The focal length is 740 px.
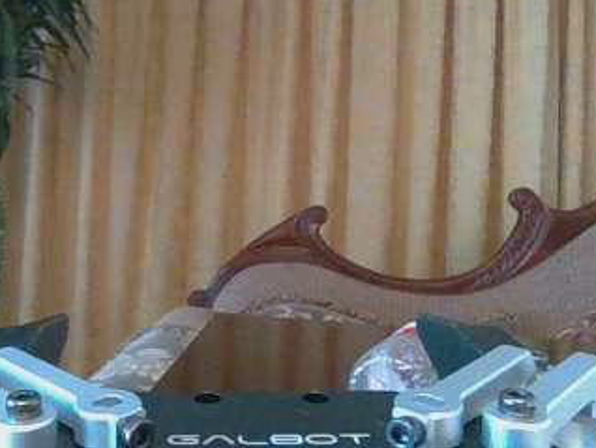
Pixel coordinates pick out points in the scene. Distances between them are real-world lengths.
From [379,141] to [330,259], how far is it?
655 millimetres

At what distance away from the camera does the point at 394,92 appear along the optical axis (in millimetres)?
2543

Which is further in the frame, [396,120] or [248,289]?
[396,120]

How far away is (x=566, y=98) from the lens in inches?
99.76

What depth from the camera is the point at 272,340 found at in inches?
32.33

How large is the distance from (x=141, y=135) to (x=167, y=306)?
2.012 feet

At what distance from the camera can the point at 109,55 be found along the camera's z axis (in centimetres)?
256.4

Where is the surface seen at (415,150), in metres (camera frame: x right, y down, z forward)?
(0.390, -0.251, 2.550)

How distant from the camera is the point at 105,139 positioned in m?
2.584

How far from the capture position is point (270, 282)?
1.998m

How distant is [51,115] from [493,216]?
1.575 m

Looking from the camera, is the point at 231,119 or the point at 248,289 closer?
the point at 248,289

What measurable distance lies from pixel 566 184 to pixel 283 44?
3.453ft

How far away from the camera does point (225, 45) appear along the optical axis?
255.3 cm

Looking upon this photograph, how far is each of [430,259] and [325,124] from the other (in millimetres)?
576

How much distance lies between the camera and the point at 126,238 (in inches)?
102.75

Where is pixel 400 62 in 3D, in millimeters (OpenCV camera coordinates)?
(345, -553, 2539)

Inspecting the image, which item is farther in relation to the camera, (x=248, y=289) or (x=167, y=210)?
(x=167, y=210)

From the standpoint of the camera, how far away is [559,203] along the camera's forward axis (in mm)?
2557

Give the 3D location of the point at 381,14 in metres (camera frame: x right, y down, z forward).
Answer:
(0.284, -0.721, 2.528)

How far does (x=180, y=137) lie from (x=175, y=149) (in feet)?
0.147
